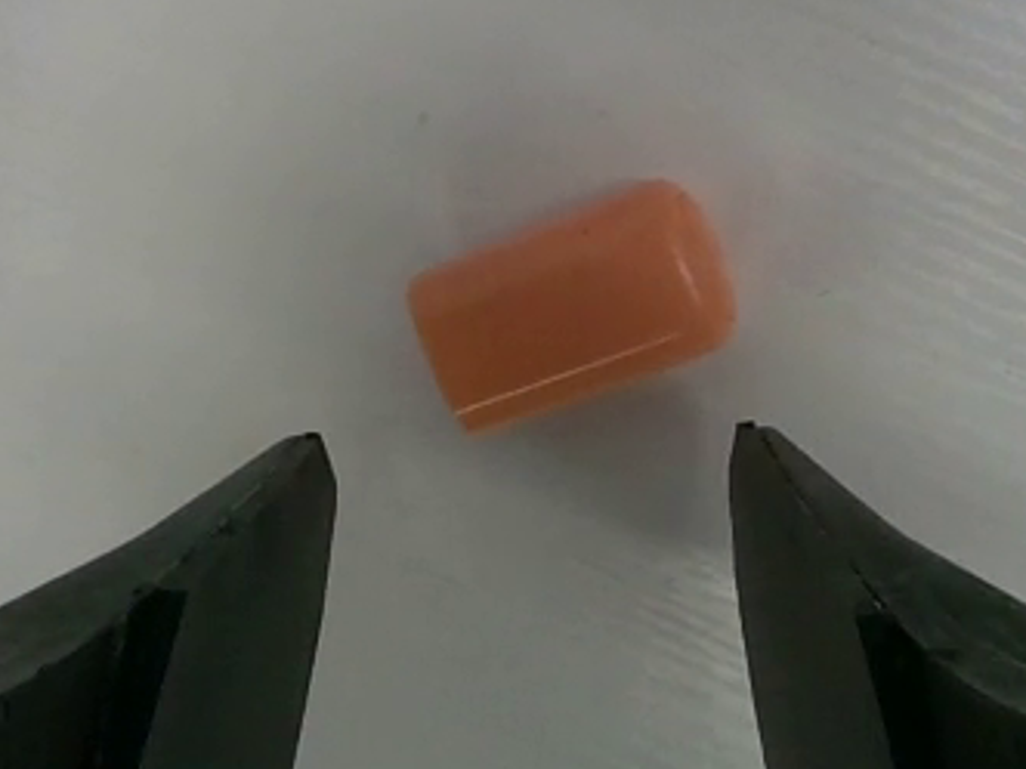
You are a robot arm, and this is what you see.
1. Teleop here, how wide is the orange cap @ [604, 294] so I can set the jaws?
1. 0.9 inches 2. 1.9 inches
1. 0.9 inches
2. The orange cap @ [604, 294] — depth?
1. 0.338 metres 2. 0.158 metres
2. 0.158 metres
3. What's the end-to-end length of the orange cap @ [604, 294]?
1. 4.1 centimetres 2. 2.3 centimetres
1. 4.1 centimetres
